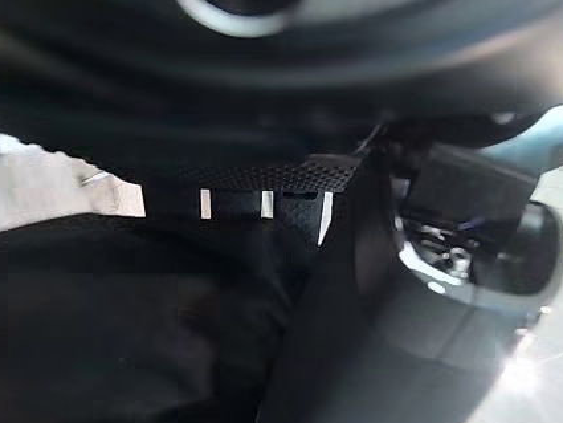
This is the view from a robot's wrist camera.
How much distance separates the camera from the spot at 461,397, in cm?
7.0
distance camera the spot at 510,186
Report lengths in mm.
65
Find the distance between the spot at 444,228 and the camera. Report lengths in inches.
2.7
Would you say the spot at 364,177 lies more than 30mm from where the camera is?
Yes.
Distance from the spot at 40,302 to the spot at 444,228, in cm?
9.8
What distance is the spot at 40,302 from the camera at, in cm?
10.2
